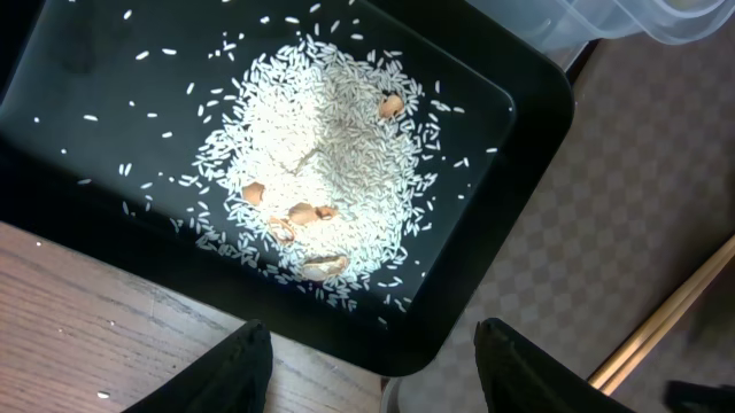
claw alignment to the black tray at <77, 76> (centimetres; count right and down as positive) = (-15.0, -4.9)
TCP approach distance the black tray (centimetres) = 12.8
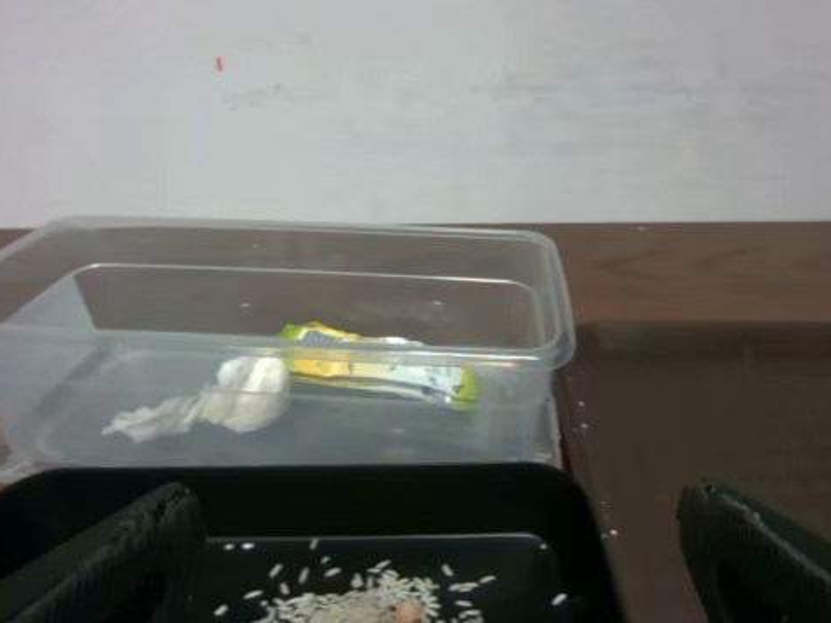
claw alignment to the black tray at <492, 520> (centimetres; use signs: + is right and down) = (2.7, 14.0)
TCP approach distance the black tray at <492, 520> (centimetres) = 13.2
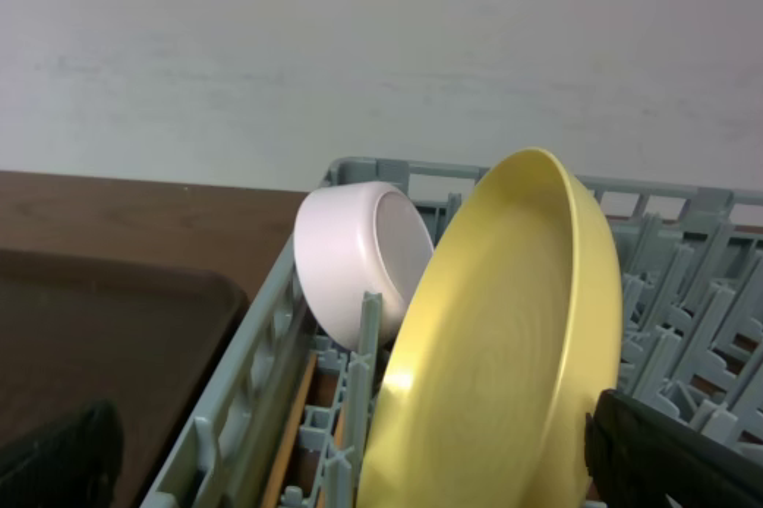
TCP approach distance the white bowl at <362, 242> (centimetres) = 18.8
